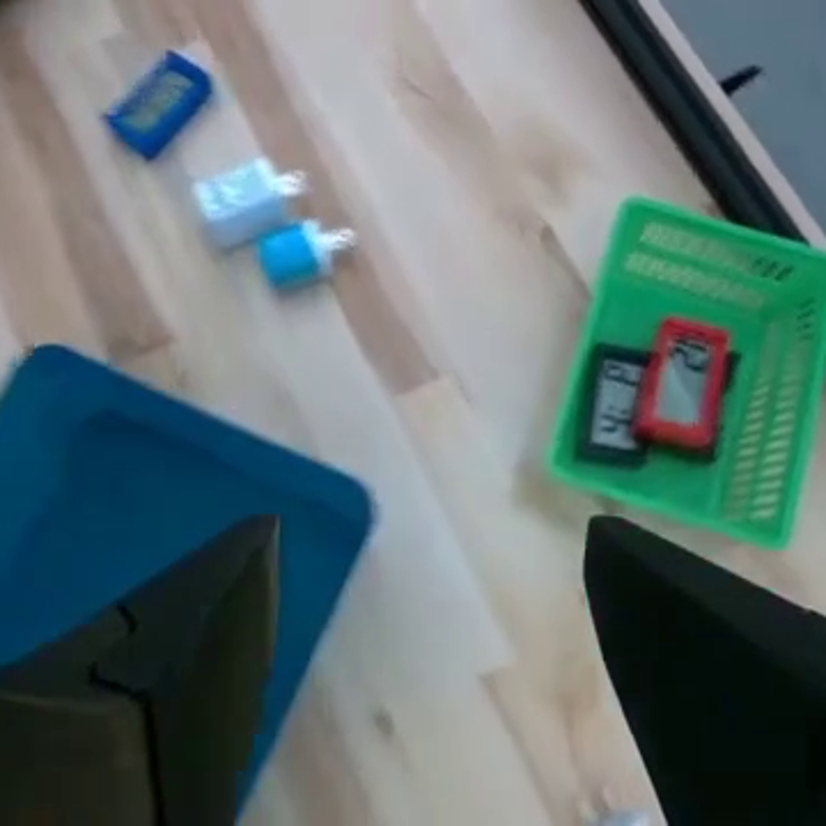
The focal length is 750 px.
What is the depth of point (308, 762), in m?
0.365
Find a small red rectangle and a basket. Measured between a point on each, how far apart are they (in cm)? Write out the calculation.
Small red rectangle: pixel (689, 356), depth ≈ 37.9 cm
Basket: pixel (694, 267), depth ≈ 40.0 cm
Gap in the image plane ≈ 5.1 cm
Depth gap = 40.0 - 37.9 = 2.1 cm
Distance = √(gap in the image plane² + depth gap²) = √(5.1² + 2.1²) = 5.5 cm
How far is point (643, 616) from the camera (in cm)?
8.7
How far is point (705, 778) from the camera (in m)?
0.075
